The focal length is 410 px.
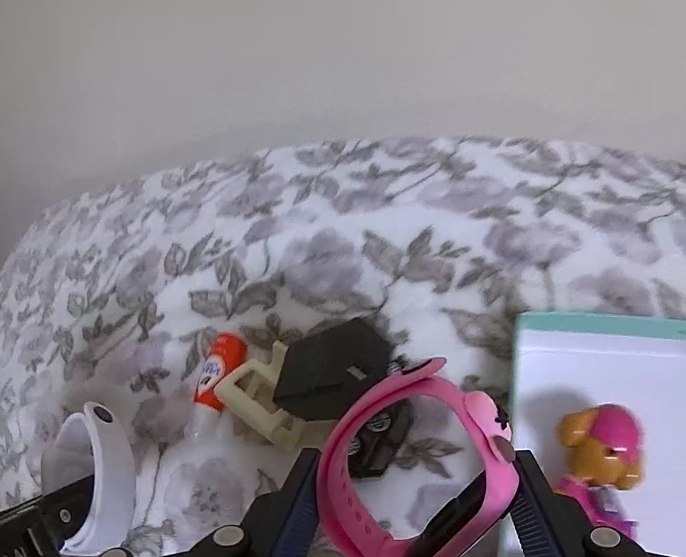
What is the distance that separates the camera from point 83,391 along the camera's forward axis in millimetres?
297

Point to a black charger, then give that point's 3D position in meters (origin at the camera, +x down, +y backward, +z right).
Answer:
(331, 370), at (0.040, -0.177, -0.005)

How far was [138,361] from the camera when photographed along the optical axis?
299 mm

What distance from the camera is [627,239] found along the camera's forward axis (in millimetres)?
254

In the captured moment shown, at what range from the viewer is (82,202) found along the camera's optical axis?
0.60 meters

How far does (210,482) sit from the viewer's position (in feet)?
0.72

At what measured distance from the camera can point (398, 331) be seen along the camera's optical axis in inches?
9.95

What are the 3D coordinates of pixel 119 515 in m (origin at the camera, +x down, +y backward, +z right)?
(0.083, -0.121, -0.090)

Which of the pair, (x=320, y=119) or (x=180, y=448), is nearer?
(x=180, y=448)

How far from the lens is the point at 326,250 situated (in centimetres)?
31.6

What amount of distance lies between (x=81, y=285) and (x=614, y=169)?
1.869 feet

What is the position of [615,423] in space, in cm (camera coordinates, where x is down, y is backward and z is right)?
(6.0, -14.2, 11.7)

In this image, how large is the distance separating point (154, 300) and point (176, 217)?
12.3 cm

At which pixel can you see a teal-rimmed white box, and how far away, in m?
(672,340), 0.180 m

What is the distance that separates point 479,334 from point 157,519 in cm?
23.6

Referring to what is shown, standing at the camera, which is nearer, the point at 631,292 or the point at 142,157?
the point at 631,292

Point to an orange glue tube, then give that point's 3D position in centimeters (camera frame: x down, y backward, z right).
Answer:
[214, 377], at (5.9, -24.7, -8.3)

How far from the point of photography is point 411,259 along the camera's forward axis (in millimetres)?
289

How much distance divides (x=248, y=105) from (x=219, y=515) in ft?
1.38

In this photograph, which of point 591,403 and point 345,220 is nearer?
point 591,403

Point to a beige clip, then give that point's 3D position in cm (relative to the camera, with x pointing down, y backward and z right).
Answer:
(261, 406), at (6.8, -21.4, -4.6)
